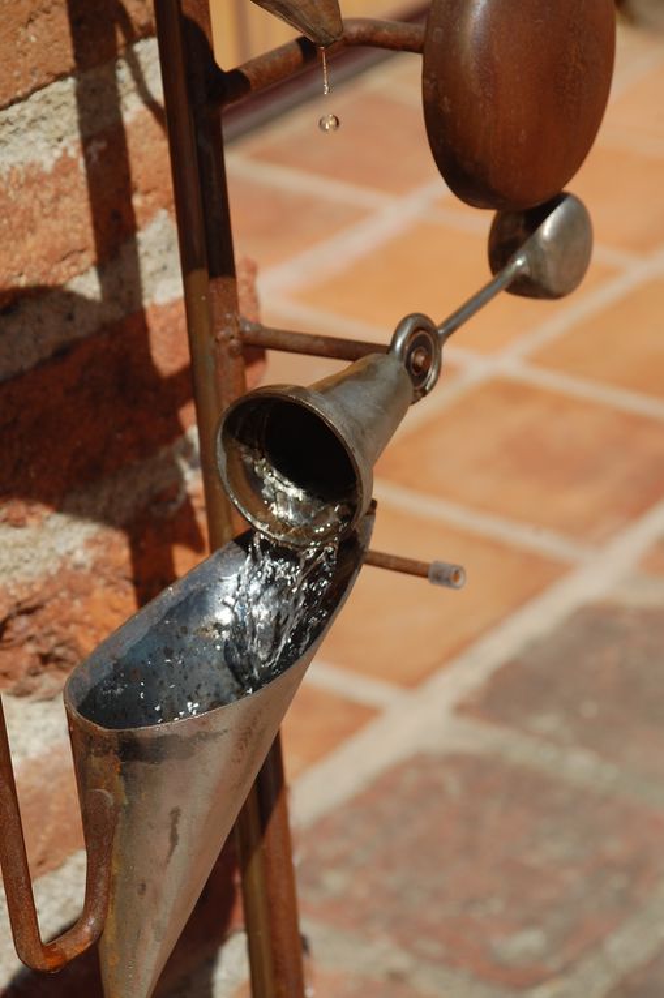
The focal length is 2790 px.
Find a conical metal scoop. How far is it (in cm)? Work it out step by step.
Position in the image: (376, 392)
Edges: (240, 509), (585, 209)
Size in the image = √((585 − 240)² + (509 − 209)²) = 457 px
True size ≈ 20.8 cm
Depth = focal length × true size ÷ size in the image = 2790 × 20.8 ÷ 457 = 127.0 cm
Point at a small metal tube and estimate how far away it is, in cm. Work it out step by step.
Position in the image: (420, 569)
Edges: (365, 557), (465, 579)
Size in the image = √((465 − 365)² + (579 − 557)²) = 102 px
True size ≈ 4.9 cm
Depth = focal length × true size ÷ size in the image = 2790 × 4.9 ÷ 102 = 134.0 cm
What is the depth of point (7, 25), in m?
1.318
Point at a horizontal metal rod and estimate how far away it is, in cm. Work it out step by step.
Position in the image: (311, 54)
Edges: (211, 88), (423, 25)
Size in the image = √((423 − 211)² + (88 − 25)²) = 221 px
True size ≈ 10.3 cm
Depth = focal length × true size ÷ size in the image = 2790 × 10.3 ÷ 221 = 130.0 cm
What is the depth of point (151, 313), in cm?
146.2
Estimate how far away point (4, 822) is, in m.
1.219
